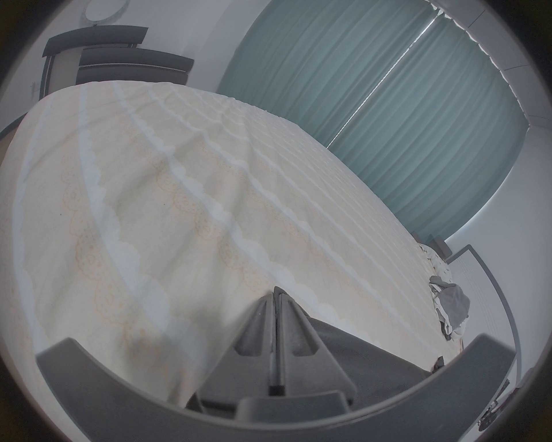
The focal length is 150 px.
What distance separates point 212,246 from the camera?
Roughly 100mm from the viewpoint.
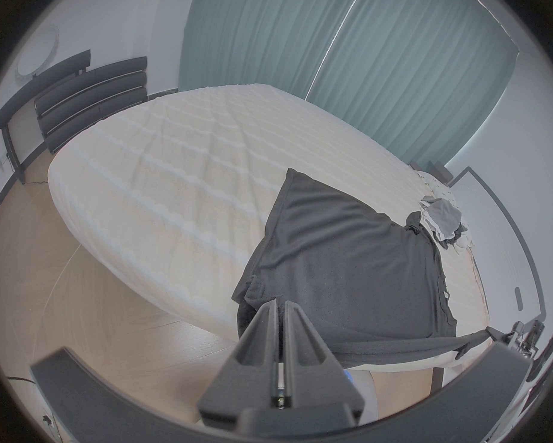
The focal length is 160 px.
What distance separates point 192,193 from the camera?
Roughly 225mm from the viewpoint.
